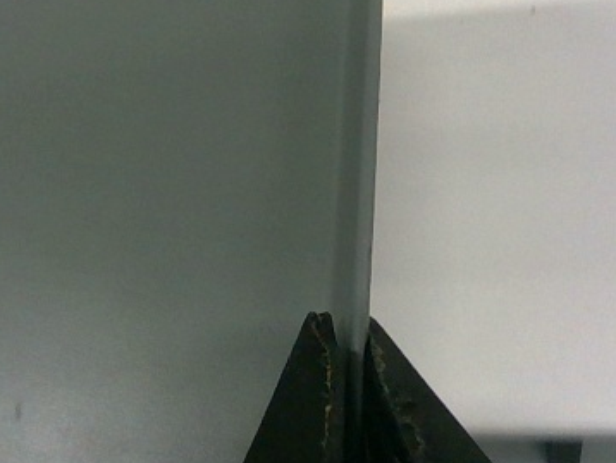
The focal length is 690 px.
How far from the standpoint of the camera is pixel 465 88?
0.959 ft

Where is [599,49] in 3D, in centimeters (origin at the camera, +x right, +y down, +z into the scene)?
(12.1, -7.6, 28.7)

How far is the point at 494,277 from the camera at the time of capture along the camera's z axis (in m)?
0.254

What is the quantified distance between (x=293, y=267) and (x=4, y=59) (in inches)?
3.45

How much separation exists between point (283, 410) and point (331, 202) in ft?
0.152

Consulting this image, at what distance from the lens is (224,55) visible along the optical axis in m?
0.131

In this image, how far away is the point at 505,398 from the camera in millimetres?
238

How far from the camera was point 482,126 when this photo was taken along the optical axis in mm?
283

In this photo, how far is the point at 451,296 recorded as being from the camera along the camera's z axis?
0.255 meters

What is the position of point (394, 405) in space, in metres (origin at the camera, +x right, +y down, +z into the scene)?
(0.010, 0.020, 0.082)

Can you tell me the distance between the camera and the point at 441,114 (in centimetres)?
28.9

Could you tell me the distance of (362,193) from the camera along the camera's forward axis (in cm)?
11.6

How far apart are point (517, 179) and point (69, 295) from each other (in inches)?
7.67

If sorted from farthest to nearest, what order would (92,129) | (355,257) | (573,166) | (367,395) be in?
(573,166)
(92,129)
(355,257)
(367,395)

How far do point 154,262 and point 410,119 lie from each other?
194mm

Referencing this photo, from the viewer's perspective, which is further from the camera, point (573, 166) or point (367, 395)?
point (573, 166)

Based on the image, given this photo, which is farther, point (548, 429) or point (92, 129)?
point (548, 429)

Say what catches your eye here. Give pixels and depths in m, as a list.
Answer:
- tray [19,152]: 0.135 m
- checkout [589,185]: 0.262 m
